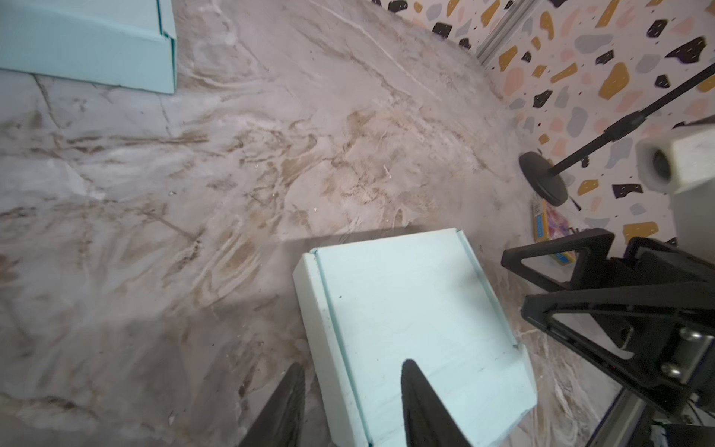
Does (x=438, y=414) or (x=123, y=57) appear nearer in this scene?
(x=438, y=414)

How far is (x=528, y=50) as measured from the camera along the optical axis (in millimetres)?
637

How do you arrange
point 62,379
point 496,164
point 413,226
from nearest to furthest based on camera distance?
point 62,379 < point 413,226 < point 496,164

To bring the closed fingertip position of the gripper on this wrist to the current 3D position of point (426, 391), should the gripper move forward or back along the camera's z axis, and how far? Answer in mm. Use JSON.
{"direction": "back", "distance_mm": 18}

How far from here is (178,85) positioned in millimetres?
212

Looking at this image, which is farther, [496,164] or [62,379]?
[496,164]

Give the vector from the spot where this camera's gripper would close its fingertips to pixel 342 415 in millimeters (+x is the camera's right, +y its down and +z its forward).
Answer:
(-4, 39, 40)

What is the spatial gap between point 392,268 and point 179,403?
0.458ft

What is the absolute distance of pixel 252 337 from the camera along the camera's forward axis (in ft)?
0.516

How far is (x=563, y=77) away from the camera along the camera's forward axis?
1.928 ft

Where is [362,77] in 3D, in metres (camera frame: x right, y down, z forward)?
(0.014, -0.209, 0.355)

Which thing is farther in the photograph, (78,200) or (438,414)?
(78,200)

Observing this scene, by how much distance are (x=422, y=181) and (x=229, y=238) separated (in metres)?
0.228

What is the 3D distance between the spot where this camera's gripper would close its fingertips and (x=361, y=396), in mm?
47

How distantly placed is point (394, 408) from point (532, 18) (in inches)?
34.46

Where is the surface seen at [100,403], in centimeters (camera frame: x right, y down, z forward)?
(-11.8, 7.3, 11.8)

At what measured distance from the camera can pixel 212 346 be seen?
0.146 metres

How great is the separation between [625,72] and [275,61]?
0.688 meters

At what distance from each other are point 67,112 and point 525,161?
60.7 cm

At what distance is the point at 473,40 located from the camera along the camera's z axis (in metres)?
0.673

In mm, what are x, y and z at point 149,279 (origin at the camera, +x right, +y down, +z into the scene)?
(-118, 24, 146)

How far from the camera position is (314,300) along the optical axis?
14.8cm

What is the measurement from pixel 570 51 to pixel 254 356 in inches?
32.84

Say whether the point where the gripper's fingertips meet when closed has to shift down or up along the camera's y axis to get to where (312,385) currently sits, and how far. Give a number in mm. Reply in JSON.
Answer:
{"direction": "down", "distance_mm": 39}

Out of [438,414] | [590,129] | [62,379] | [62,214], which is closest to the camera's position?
[438,414]

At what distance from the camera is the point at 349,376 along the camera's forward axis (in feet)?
0.443

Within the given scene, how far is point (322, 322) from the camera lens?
141 millimetres
